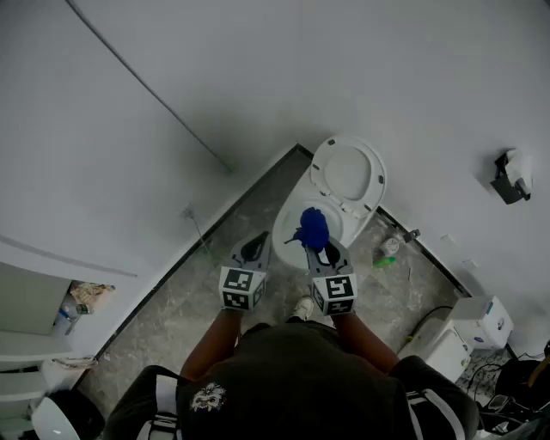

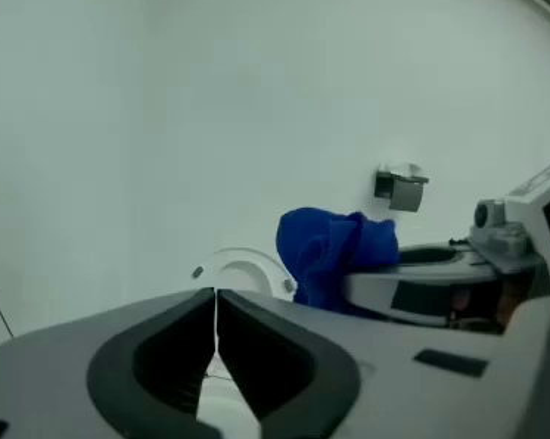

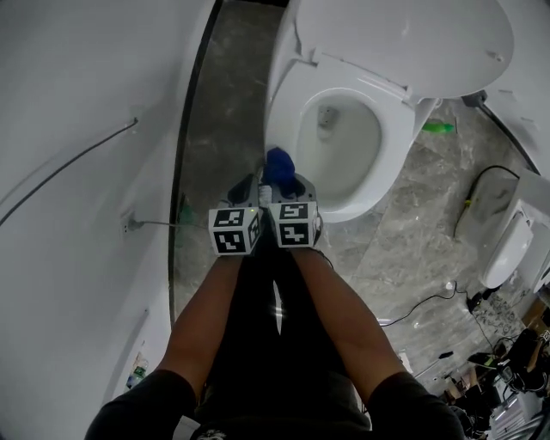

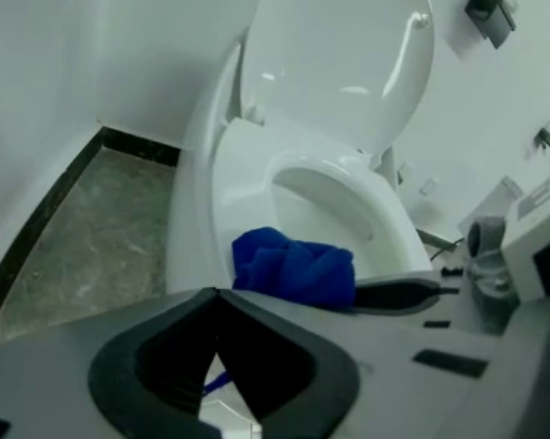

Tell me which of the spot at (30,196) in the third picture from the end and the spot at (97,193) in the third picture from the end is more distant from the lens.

The spot at (97,193) in the third picture from the end

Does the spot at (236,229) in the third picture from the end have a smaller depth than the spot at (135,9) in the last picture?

No

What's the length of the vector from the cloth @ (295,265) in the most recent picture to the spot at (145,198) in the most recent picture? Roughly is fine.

67 centimeters

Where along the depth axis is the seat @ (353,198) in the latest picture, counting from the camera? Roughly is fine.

41 centimeters

